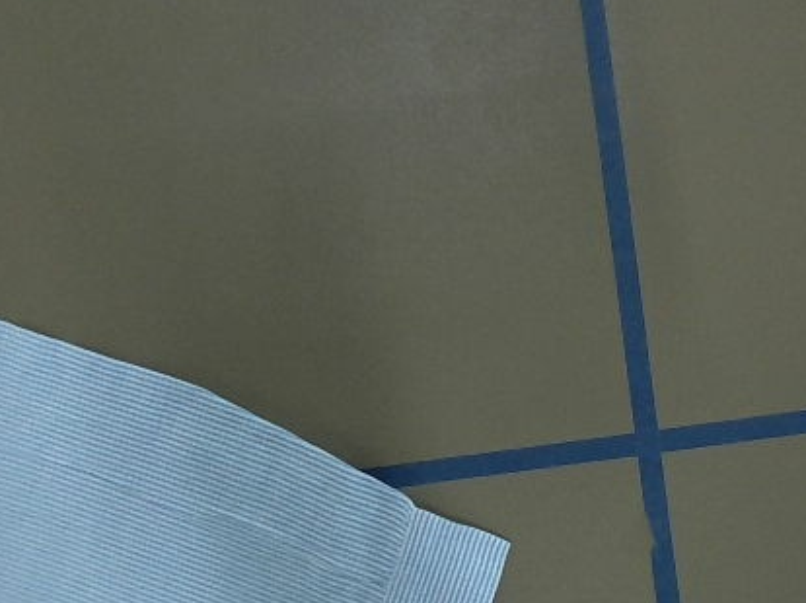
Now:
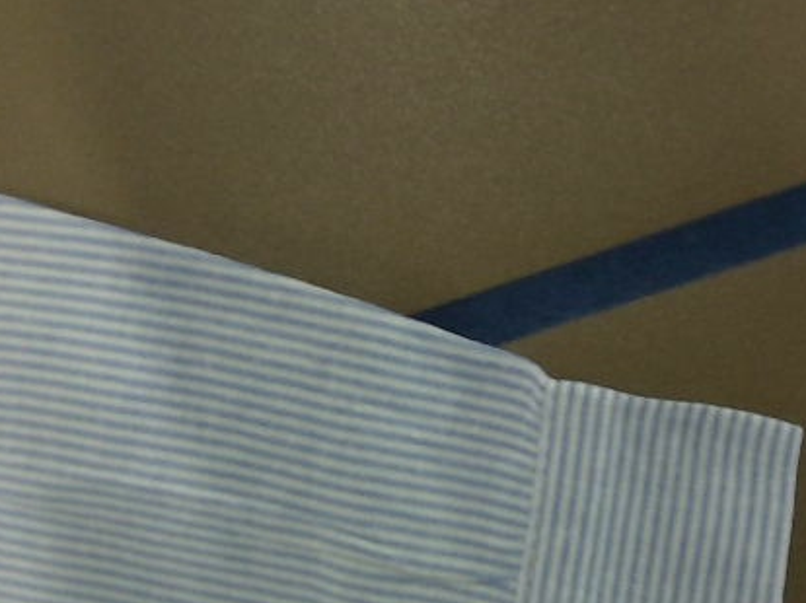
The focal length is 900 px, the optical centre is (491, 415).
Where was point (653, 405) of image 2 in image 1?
[453, 525]
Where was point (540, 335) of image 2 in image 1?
[416, 485]
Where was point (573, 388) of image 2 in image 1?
[423, 512]
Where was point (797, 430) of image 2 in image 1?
[508, 544]
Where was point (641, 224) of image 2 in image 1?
[465, 449]
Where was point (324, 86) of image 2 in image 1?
[346, 366]
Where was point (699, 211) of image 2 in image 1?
[489, 448]
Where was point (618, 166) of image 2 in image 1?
[460, 423]
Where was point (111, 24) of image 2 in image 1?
[260, 321]
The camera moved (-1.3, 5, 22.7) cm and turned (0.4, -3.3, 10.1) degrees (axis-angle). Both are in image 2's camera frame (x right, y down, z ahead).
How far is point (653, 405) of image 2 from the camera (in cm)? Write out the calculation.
In image 1: (453, 525)
Lens distortion: small
Without the rotation = (453, 525) rotated by (-0.4, 3.3, -10.1) degrees = (525, 532)
Disparity in x = 525 − 653 = -128 px
Pixels from centre = 525 − 491 = 34 px
Depth = (focal length × move right − pixels from centre × move ahead) / disparity = (900 × (-1.3) − 34 × 22.7) / (-128) = (-1170 − 771.8) / (-128) = -1941.8 / (-128) = 15.2 cm
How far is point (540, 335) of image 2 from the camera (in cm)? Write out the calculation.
In image 1: (416, 485)
Lens distortion: small
Without the rotation = (416, 485) rotated by (-0.4, 3.3, -10.1) degrees = (482, 499)
Disparity in y = 499 − 335 = 164 px
Pixels from centre = 499 − 415 = 84 px
Depth = (focal length × move down − pixels from centre × move ahead) / disparity = (900 × 5 − 84 × 22.7) / 164 = (4500 − 1906.8) / 164 = 2593.2 / 164 = 15.8 cm
